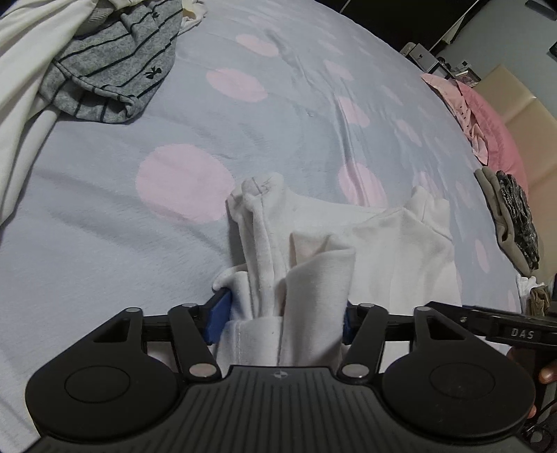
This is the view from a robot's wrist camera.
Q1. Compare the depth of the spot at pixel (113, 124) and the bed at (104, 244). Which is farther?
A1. the spot at pixel (113, 124)

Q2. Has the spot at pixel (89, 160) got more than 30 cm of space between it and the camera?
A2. no

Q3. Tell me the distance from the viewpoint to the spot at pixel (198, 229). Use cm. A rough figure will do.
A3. 16 cm

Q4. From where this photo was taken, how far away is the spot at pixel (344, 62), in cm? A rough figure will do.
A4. 47 cm

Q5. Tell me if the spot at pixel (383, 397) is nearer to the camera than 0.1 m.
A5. yes

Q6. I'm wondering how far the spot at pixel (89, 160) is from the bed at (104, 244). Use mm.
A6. 65 mm

